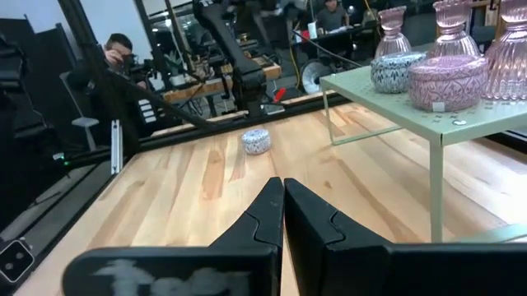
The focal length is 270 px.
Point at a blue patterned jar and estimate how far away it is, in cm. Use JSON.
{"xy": [390, 66], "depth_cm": 30.6}
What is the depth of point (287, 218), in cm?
9.2
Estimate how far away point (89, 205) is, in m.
0.54
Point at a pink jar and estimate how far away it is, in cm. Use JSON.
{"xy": [447, 78], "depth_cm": 22.5}
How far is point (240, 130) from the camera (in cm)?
75.3
